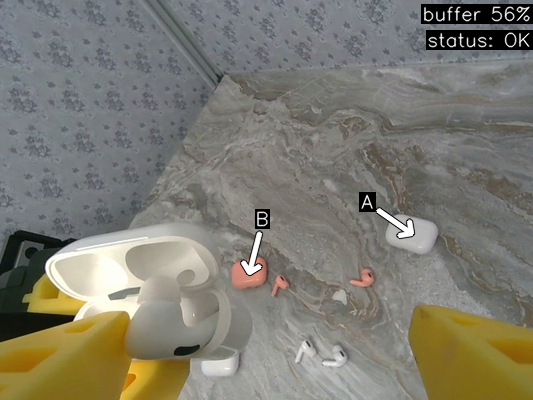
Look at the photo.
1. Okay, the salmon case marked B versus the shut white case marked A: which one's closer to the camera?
The shut white case
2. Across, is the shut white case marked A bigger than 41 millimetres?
Yes
